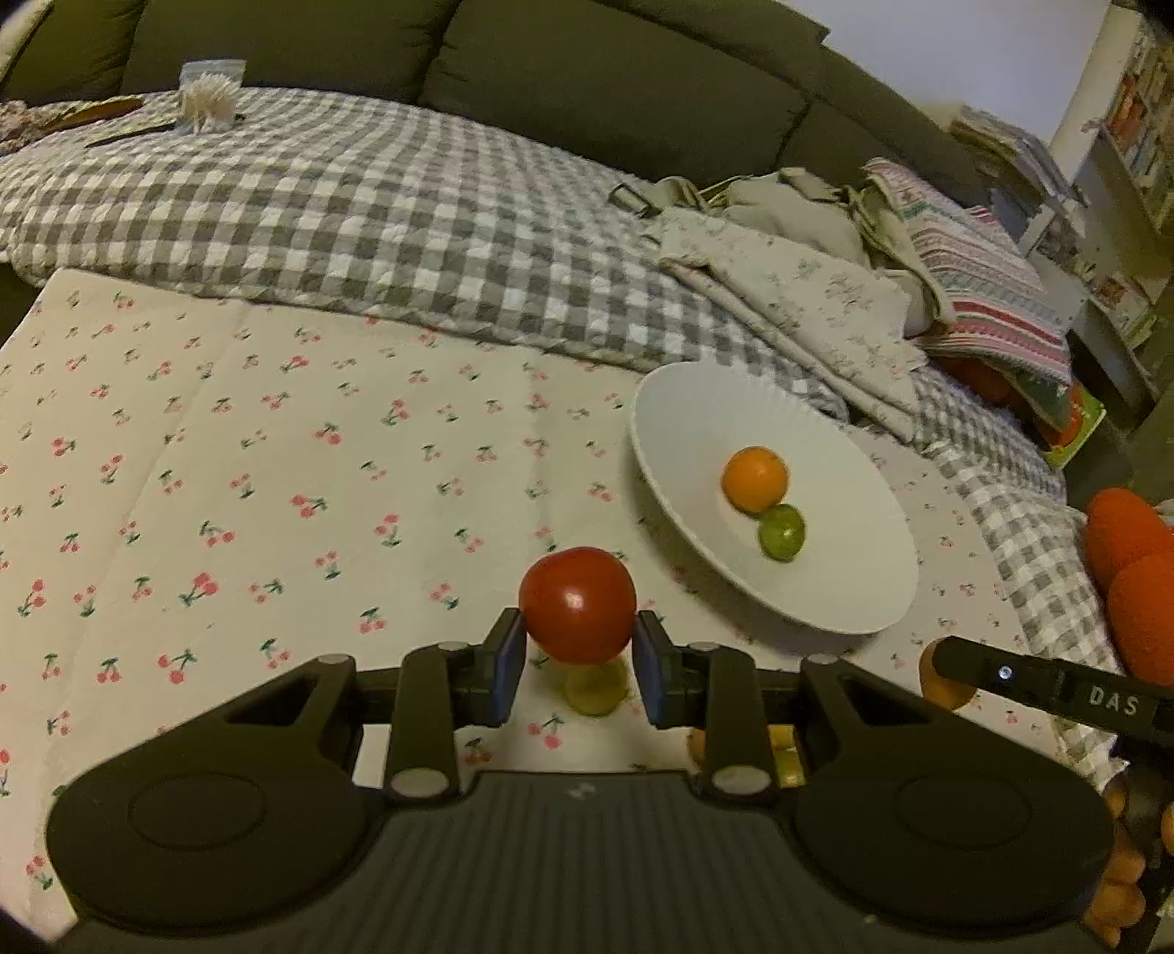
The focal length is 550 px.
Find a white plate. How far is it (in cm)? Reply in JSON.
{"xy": [853, 574], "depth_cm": 31.3}
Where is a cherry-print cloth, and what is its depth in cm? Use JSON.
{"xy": [234, 492], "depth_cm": 22.3}
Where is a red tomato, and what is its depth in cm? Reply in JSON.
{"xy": [577, 597], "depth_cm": 14.9}
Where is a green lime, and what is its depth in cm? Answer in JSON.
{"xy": [780, 531], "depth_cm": 30.6}
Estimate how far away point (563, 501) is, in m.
0.293
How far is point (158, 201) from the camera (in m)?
0.267
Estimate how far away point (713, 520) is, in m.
0.316
